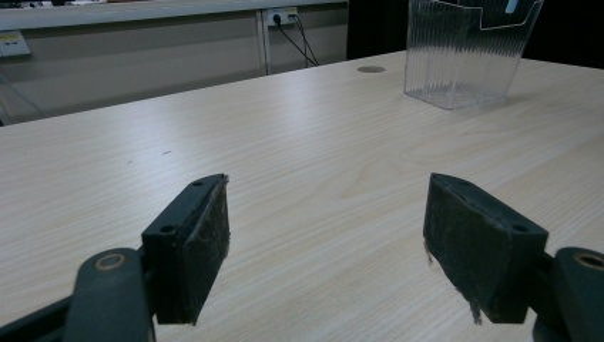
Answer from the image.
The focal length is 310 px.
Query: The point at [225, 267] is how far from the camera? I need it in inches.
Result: approx. 6.7in
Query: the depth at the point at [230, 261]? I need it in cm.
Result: approx. 17.4cm
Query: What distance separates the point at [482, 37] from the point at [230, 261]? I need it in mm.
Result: approx. 321mm
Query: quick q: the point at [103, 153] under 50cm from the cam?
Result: yes
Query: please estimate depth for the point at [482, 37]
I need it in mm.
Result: approx. 311mm
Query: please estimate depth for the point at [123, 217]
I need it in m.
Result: approx. 0.212m
